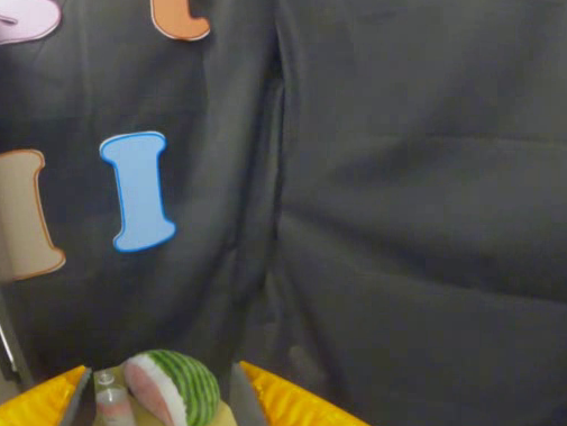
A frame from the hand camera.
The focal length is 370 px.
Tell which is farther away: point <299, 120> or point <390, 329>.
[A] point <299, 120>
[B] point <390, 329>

[A] point <299, 120>

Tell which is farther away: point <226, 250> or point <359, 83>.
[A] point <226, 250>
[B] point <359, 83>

[A] point <226, 250>

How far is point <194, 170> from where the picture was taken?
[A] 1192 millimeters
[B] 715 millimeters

[B] 715 millimeters

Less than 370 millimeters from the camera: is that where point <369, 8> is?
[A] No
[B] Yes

[A] No

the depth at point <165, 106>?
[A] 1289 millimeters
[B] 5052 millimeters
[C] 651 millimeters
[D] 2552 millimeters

[C] 651 millimeters

